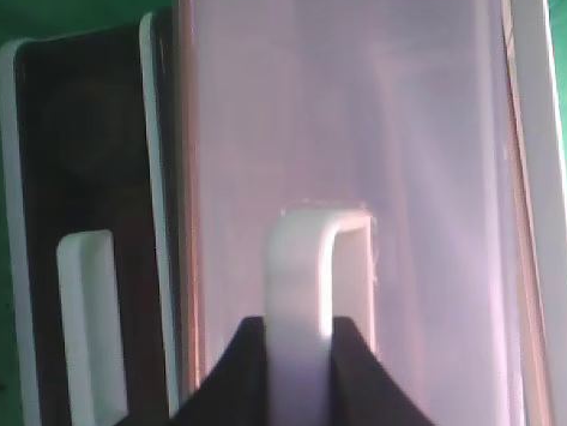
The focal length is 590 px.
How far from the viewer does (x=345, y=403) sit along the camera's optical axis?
8.4cm

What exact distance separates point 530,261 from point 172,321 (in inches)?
6.82

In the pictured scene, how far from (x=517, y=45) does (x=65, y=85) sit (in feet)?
0.795

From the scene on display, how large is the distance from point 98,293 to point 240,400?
0.244 metres

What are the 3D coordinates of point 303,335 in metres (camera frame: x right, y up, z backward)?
(0.003, -0.020, -0.100)

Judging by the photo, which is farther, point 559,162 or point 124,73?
point 124,73

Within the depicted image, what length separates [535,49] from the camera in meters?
0.252

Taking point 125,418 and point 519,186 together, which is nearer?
point 519,186

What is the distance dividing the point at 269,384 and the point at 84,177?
26.0cm

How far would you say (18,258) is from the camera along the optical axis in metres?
0.338

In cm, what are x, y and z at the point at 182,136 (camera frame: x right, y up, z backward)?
(-5.0, 3.8, -29.3)

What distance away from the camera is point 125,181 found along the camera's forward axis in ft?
1.055

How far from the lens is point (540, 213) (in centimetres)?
25.4

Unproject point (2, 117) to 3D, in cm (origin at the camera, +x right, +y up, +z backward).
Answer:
(-16.1, 5.5, -34.2)

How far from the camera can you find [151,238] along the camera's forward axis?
1.035 ft

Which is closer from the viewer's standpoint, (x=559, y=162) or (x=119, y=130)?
(x=559, y=162)

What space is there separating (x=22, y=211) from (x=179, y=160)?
106mm

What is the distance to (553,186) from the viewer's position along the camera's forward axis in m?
0.252

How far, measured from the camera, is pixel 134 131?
1.054 ft

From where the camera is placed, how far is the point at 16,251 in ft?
1.110

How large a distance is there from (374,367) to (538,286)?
18.8 centimetres
